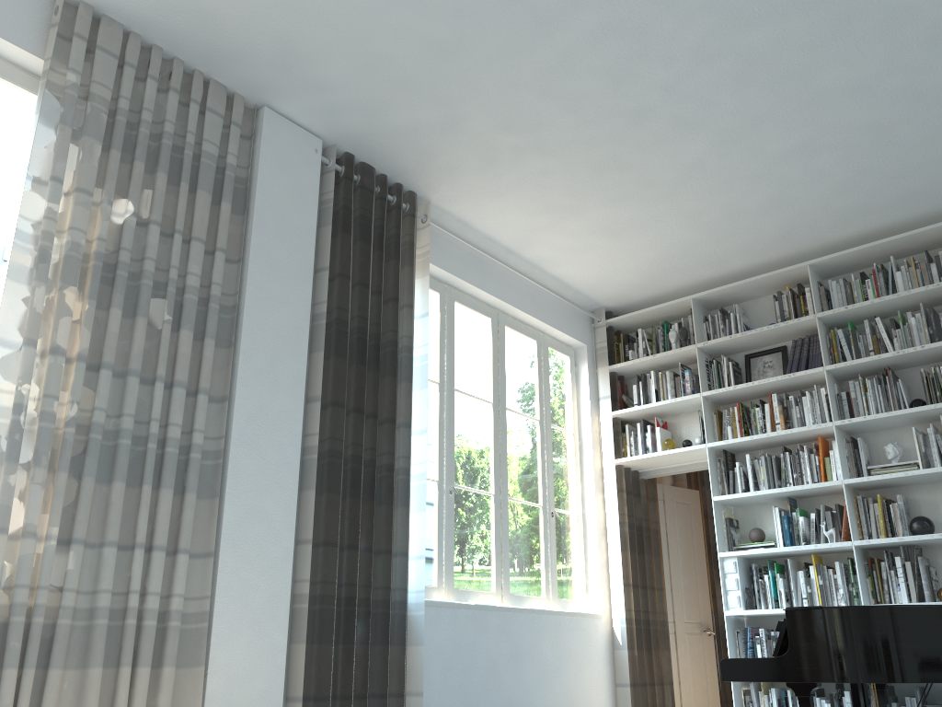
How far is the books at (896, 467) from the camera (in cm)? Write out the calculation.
Endpoints: (868, 470), (919, 464)
True size ~ 31.6 cm
Size in pixels = sqrt((919 - 868)**2 + (470 - 464)**2) = 51 px
Focal length ~ 820 px
Distance = focal length * true size / size in pixels = 820 * 31.6 / 51 = 508.1 cm
